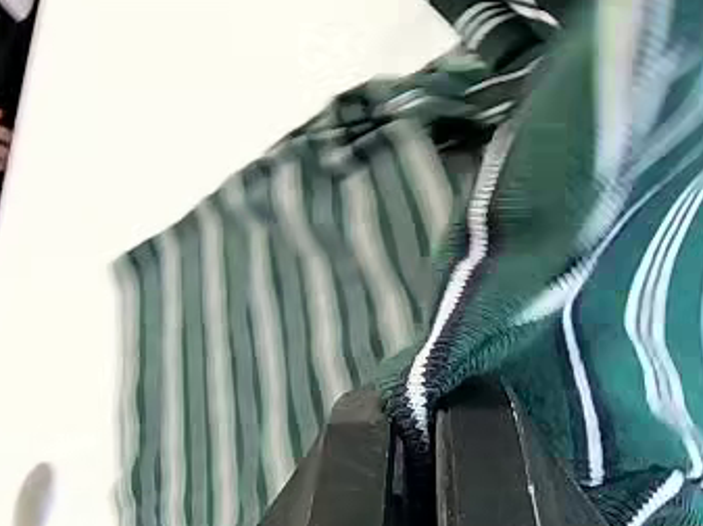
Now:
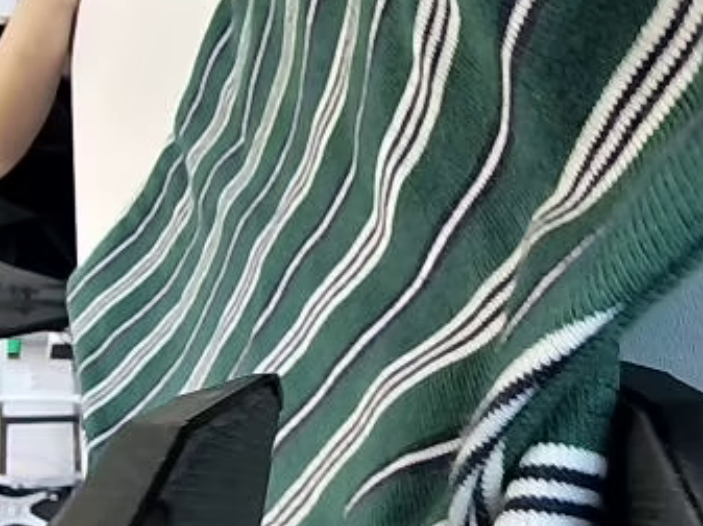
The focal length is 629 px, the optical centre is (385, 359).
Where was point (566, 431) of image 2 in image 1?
moved
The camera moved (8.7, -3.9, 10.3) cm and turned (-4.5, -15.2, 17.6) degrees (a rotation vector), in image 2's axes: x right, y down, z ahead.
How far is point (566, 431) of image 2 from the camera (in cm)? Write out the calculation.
Same point in image 1: it moved, so can't triangulate
Estimated depth ≈ 7.1 cm
